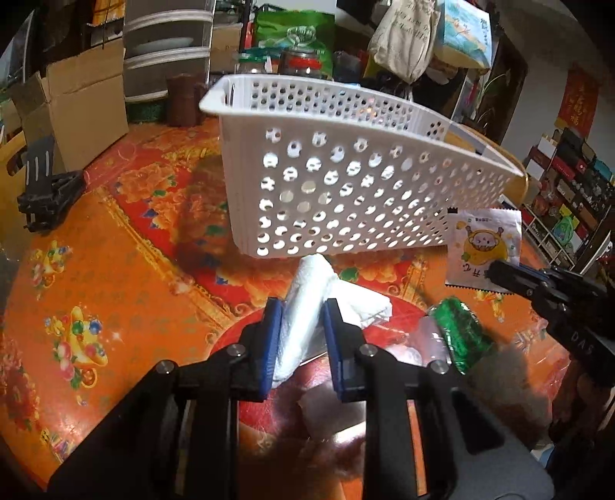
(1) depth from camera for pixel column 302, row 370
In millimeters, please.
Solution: roughly 150 mm
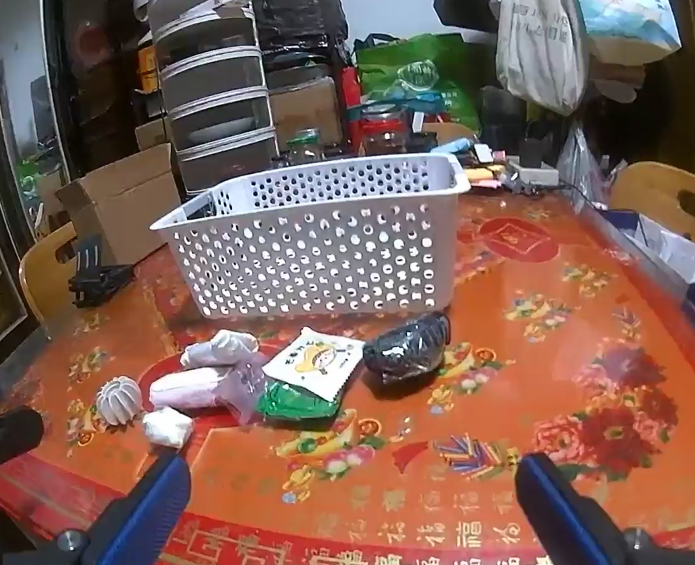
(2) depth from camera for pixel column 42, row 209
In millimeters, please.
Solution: roughly 1565 mm
